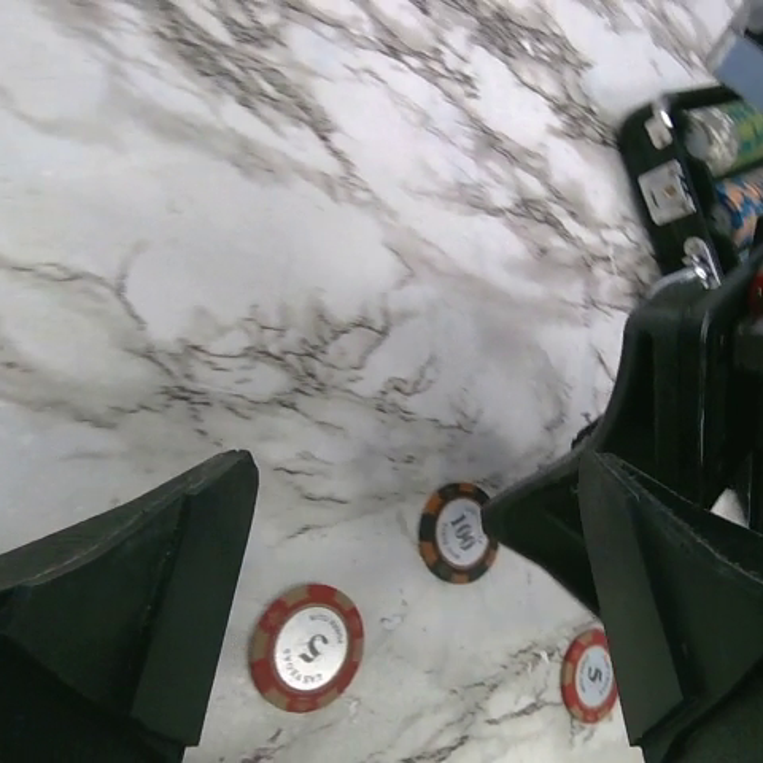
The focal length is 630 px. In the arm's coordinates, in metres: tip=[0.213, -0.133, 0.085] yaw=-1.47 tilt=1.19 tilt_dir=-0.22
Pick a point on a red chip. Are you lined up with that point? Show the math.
Red chip: at (588, 676)
Spot straight below the gripper: (281, 483)
Gap right in the image ≈ 0.151 m
Gap up in the image ≈ -0.083 m
Image right, in the arm's axes = (cos(yaw), sin(yaw)) = (cos(-1.47), sin(-1.47)) = (0.101, -0.995)
Image up, in the arm's axes = (-sin(yaw), cos(yaw)) = (0.995, 0.101)
Move = gap right × image right + gap up × image up = 0.151 × (0.101, -0.995) + (-0.083) × (0.995, 0.101) = (-0.067, -0.159) m
Goal = tip + move = (0.213, -0.133) + (-0.067, -0.159) = (0.146, -0.292) m
Length of the move = √((-0.067)² + (-0.159)²) = 0.173 m
Lined up (within 0.02 m)? 0.173 ≥ 0.02, so no
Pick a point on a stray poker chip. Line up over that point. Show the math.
Stray poker chip: at (305, 650)
Spot straight below the gripper: (281, 483)
Gap right in the image ≈ 0.012 m
Gap up in the image ≈ -0.054 m
Image right, in the arm's axes = (cos(yaw), sin(yaw)) = (cos(-1.47), sin(-1.47)) = (0.101, -0.995)
Image up, in the arm's axes = (-sin(yaw), cos(yaw)) = (0.995, 0.101)
Move = gap right × image right + gap up × image up = 0.012 × (0.101, -0.995) + (-0.054) × (0.995, 0.101) = (-0.053, -0.017) m
Goal = tip + move = (0.213, -0.133) + (-0.053, -0.017) = (0.160, -0.150) m
Length of the move = √((-0.053)² + (-0.017)²) = 0.056 m
Already lined up (within 0.02 m)? 0.056 ≥ 0.02, so no
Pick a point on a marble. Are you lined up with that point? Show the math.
Marble: at (328, 237)
Spot straight below the gripper: (281, 483)
Gap right in the image ≈ 0.012 m
Gap up in the image ≈ 0.091 m
Image right, in the arm's axes = (cos(yaw), sin(yaw)) = (cos(-1.47), sin(-1.47)) = (0.101, -0.995)
Image up, in the arm's axes = (-sin(yaw), cos(yaw)) = (0.995, 0.101)
Move = gap right × image right + gap up × image up = 0.012 × (0.101, -0.995) + 0.091 × (0.995, 0.101) = (0.092, -0.003) m
Goal = tip + move = (0.213, -0.133) + (0.092, -0.003) = (0.305, -0.136) m
Length of the move = √(0.092² + (-0.003)²) = 0.092 m
Lined up (within 0.02 m)? 0.092 ≥ 0.02, so no
